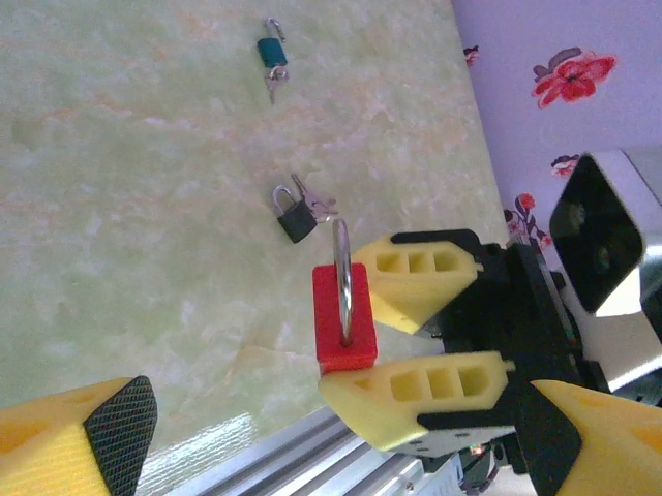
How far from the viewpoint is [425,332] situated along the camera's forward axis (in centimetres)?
20.6

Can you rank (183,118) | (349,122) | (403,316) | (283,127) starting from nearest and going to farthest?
(403,316), (183,118), (283,127), (349,122)

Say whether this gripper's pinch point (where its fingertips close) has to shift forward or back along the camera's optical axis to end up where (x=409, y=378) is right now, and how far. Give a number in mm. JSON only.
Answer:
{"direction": "forward", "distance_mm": 48}

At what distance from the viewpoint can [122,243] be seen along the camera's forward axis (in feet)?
0.897

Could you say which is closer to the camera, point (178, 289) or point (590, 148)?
point (178, 289)

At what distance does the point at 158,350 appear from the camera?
0.276 meters

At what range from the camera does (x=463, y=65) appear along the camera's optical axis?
69.8cm

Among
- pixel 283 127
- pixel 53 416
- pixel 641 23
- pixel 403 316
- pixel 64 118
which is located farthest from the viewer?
pixel 641 23

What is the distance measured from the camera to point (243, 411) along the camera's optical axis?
1.016ft

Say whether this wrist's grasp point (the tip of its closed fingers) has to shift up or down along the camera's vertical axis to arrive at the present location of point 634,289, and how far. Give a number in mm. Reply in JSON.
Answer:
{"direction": "up", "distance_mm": 17}

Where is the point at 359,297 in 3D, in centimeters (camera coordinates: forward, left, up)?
(14.9, -1.0, -1.8)

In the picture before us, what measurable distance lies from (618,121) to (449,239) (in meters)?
0.612

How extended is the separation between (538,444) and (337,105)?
41.5 centimetres

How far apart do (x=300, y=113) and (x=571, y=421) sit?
0.381 m

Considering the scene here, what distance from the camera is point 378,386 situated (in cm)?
14.0

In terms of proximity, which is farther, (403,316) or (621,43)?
(621,43)

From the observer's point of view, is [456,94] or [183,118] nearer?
[183,118]

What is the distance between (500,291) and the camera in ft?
0.574

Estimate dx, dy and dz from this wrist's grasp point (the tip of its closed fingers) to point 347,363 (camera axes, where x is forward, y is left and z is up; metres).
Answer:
(0.044, -0.004, -0.010)

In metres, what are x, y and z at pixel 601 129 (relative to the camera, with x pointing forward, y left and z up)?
(0.628, -0.422, 0.184)

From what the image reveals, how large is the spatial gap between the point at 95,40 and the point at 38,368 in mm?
223

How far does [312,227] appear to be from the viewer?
0.375m

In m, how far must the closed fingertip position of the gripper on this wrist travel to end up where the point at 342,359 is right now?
0.042

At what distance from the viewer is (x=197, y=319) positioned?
0.980 feet

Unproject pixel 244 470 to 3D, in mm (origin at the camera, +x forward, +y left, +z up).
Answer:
(302, 65, -167)

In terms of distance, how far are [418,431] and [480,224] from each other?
0.544m

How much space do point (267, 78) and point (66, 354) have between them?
28.7 centimetres
